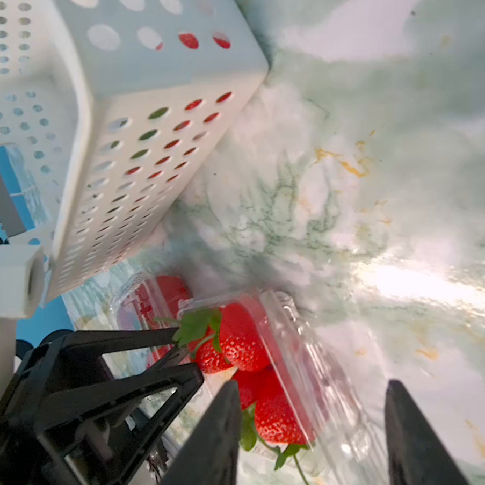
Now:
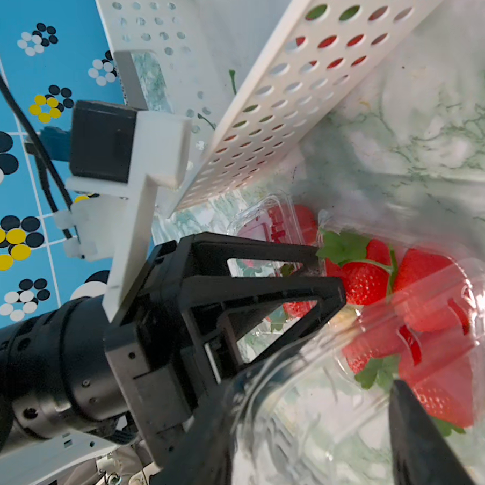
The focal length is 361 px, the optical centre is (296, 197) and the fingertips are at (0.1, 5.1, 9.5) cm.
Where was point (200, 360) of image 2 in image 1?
[61, 471]
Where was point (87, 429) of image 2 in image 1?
out of view
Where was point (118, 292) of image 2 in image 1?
out of view
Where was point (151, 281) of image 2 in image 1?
[13, 404]
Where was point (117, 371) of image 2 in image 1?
out of view
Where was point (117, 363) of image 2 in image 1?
out of view
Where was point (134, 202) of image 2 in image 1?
out of view
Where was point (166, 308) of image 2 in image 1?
[25, 429]
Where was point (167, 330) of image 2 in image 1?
[30, 448]
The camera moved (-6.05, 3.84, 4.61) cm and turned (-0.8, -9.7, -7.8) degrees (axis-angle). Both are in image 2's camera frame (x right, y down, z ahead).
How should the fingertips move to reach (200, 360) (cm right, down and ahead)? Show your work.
In image 1: (61, 471)
Lens distortion: small
Without the rotation = (61, 471) rotated by (0.8, 9.7, 7.8) degrees = (112, 411)
Shift in x = 112 - 200 = -88 px
Pixels from centre = 112 - 296 = -184 px
Depth = (focal length · move right - pixels from centre · move ahead) / shift = (361 · (-6.05) - (-184) · 4.61) / (-88) = (-2184.05 - (-848.24)) / (-88) = -1335.81 / (-88) = 15.2 cm
Right of the camera ≈ -4.1 cm
Down from the camera ≈ 6.4 cm
Offset = (right, down, depth) - fingertips = (-4.1, 6.4, 15.2) - (0.1, 5.1, 9.5) = (-4.2, 1.3, 5.7) cm
Between the fingers? no
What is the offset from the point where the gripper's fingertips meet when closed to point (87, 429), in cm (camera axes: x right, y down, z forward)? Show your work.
In image 1: out of view, so can't triangulate
Depth ≈ 17.4 cm
Right of the camera ≈ -10.1 cm
Down from the camera ≈ 10.5 cm
Offset = (right, down, depth) - fingertips = (-10.1, 10.5, 17.4) - (0.1, 5.1, 9.5) = (-10.2, 5.4, 7.9) cm
Between the fingers? no
